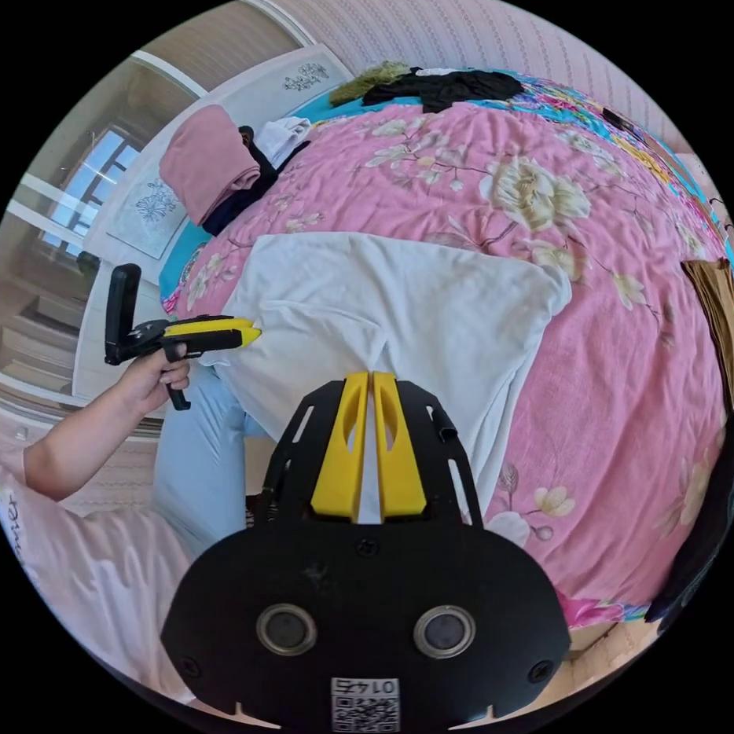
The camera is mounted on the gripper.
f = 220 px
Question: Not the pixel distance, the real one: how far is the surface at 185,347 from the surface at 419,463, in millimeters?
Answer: Close to 290 mm.

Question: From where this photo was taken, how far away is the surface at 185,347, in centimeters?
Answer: 21.8 cm.

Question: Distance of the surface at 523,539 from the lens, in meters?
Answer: It's roughly 0.144 m from the lens.

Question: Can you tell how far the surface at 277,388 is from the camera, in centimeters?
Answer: It's roughly 29.7 cm from the lens.

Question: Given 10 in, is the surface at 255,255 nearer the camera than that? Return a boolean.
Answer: false

